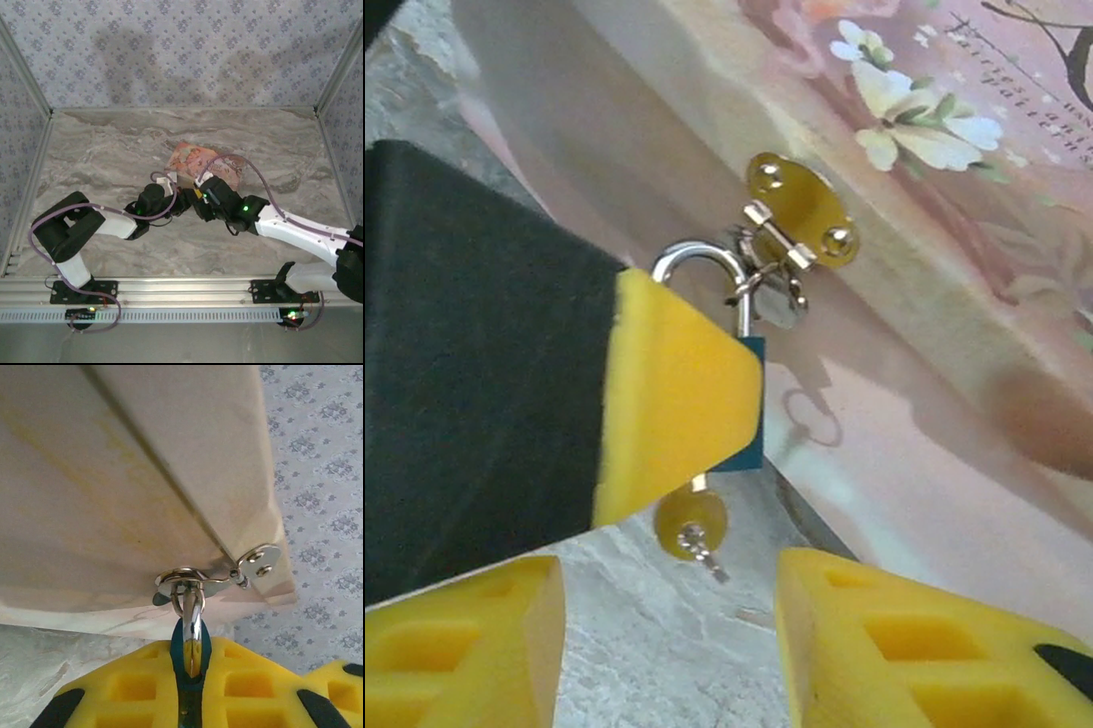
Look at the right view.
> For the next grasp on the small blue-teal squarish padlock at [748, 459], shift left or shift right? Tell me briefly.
The small blue-teal squarish padlock at [748, 459]? right.
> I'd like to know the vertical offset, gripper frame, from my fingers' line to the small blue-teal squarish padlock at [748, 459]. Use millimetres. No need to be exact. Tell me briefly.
Target offset 6 mm up.
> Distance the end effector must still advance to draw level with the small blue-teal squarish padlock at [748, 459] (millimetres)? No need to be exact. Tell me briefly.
23 mm.
